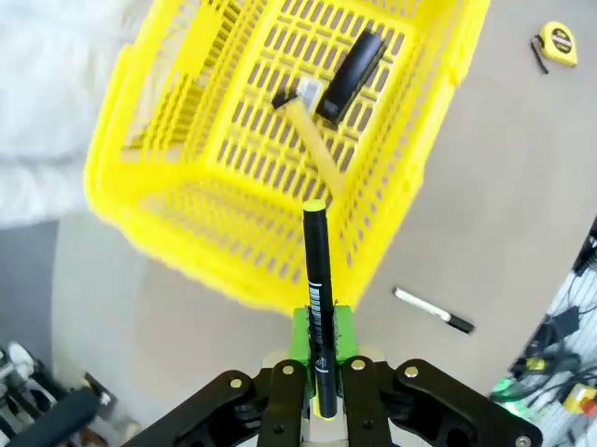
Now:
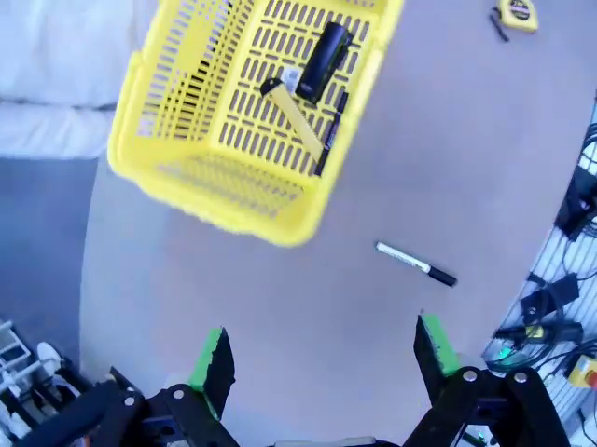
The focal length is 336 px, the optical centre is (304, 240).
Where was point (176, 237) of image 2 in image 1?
[162, 268]
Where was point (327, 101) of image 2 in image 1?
[351, 122]
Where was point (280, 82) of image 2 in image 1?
[296, 96]
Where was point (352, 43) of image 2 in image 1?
[383, 56]
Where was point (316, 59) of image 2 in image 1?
[345, 73]
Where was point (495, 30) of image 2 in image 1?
[536, 60]
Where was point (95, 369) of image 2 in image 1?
[69, 374]
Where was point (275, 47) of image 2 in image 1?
[292, 50]
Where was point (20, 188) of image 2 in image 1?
out of view
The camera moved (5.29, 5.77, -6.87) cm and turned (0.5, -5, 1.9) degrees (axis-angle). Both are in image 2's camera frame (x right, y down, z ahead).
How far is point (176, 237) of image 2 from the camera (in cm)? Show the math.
Same point in image 1: (162, 268)
Lens distortion: too large to triangulate
Depth by eye ≈ 56.8 cm
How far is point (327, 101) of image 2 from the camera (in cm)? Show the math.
Same point in image 1: (351, 122)
Lens distortion: too large to triangulate
Depth by eye ≈ 45.8 cm
